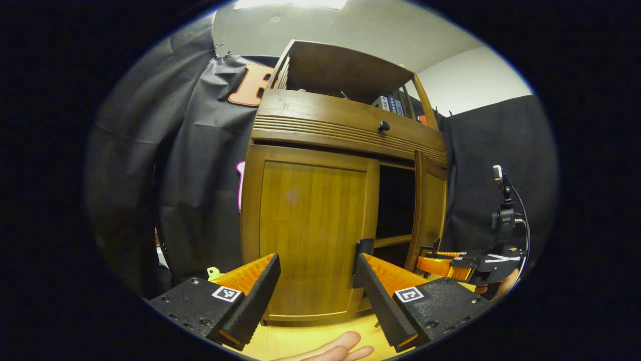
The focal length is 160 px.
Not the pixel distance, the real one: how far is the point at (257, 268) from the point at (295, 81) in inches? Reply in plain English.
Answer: The point at (257, 268) and the point at (295, 81) sit about 36 inches from each other.
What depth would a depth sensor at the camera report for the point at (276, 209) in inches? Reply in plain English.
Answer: The distance from the camera to the point at (276, 209) is 11 inches.
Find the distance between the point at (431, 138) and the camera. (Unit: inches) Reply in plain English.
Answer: The camera sees the point at (431, 138) at a depth of 15 inches.
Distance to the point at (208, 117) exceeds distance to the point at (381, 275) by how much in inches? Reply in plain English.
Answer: The point at (208, 117) is farther from the camera than the point at (381, 275) by 16 inches.
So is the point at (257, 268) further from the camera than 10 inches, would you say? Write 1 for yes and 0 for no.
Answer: 0
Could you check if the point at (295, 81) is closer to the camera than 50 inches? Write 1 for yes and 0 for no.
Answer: 1
